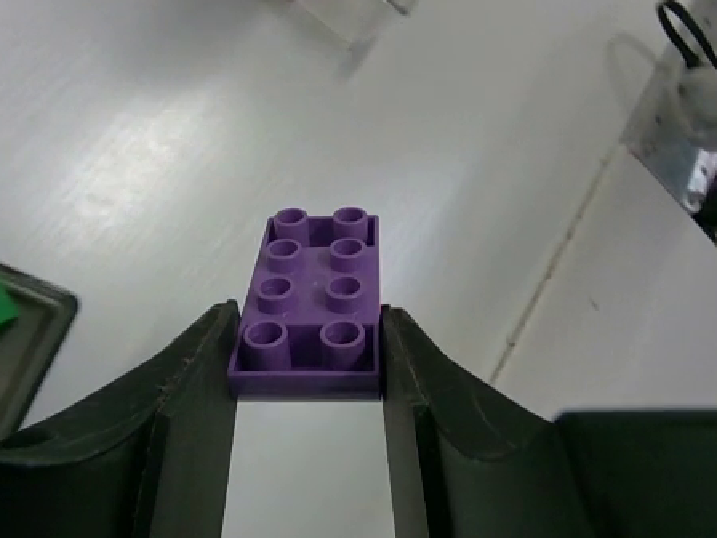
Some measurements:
Input: What's the length of the vector from the point at (x=578, y=136) to the point at (x=688, y=104) (cm)? Return JSON.
Output: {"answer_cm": 11.5}
Input: Say whether the point at (x=423, y=511) is located less than 4 centimetres from the camera that shot this. Return JSON.
Output: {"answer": false}
Input: How far do you reckon the point at (x=629, y=237) is from the point at (x=384, y=239) (cm)? Return JSON.
Output: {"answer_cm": 20.6}
Input: Let me know whether the point at (x=688, y=104) is farther from the camera than 100 centimetres. Return JSON.
Output: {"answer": false}
Input: Distance of the point at (x=384, y=239) from the lens (cm)? Return JSON.
Output: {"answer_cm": 38.2}
Input: Say the depth of the point at (x=172, y=426). (in cm) Return JSON.
Output: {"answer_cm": 8.5}
Input: which is nearer, the point at (x=629, y=237) or the point at (x=242, y=48)
Return JSON.
Output: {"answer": "point at (x=242, y=48)"}
Input: If I'm looking through this camera, how far away is the point at (x=578, y=136) (cm)? Return JSON.
Output: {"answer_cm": 46.2}
